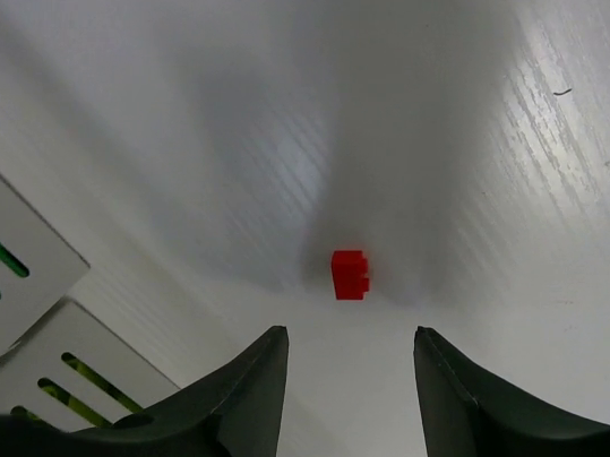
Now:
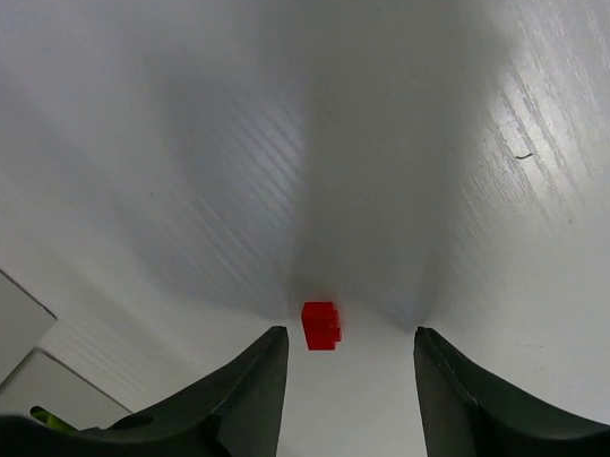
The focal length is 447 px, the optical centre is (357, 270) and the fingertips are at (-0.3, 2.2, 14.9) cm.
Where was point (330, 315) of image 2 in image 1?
[359, 262]
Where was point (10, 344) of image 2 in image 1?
[44, 287]
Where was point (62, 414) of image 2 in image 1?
[92, 363]
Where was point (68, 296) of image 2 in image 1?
[103, 246]
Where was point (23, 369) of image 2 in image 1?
[54, 316]
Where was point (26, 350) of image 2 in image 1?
[57, 296]
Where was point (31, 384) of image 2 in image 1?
[62, 331]
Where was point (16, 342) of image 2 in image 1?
[49, 286]
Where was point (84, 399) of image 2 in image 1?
[112, 352]
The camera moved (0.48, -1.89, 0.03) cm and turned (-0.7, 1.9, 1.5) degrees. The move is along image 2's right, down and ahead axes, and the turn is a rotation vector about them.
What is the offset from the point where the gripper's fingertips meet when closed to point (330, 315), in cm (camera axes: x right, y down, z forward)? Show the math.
In image 1: (359, 262)
Lens distortion: small
Without the rotation = (359, 262) rotated by (0.7, -1.9, -1.5) degrees = (344, 257)
Disparity in y = 257 - 315 = -58 px
Pixels from centre = 257 - 270 = -13 px
Depth = (focal length * move down - pixels from centre * move ahead) / disparity = (447 * (-1.89) - (-13) * 0.03) / (-58) = (-844.83 - (-0.39)) / (-58) = -844.44 / (-58) = 14.6 cm
Right of the camera = (x - centre x) * depth / focal length = (330 - 357) * 14.6 / 447 = -0.9 cm
Down from the camera = (y - centre y) * depth / focal length = (315 - 270) * 14.6 / 447 = 1.5 cm
Offset = (right, down, depth) - fingertips = (-0.9, 1.5, 14.6) - (-0.3, 2.2, 14.9) = (-0.6, -0.7, -0.3) cm
Would the fingertips close on that exact spot? yes
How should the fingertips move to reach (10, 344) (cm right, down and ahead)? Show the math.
In image 1: (44, 287)
Lens distortion: small
Without the rotation = (44, 287) rotated by (0.7, -1.9, -1.5) degrees = (22, 290)
Disparity in y = 290 - 344 = -54 px
Pixels from centre = 290 - 270 = 20 px
Depth = (focal length * move down - pixels from centre * move ahead) / disparity = (447 * (-1.89) - 20 * 0.03) / (-54) = (-844.83 - 0.6) / (-54) = -845.43 / (-54) = 15.7 cm
Right of the camera ~ -12.4 cm
Down from the camera ~ 2.7 cm
Offset = (right, down, depth) - fingertips = (-12.4, 2.7, 15.7) - (-0.3, 2.2, 14.9) = (-12.1, 0.5, 0.8) cm
Would the fingertips close on that exact spot? no
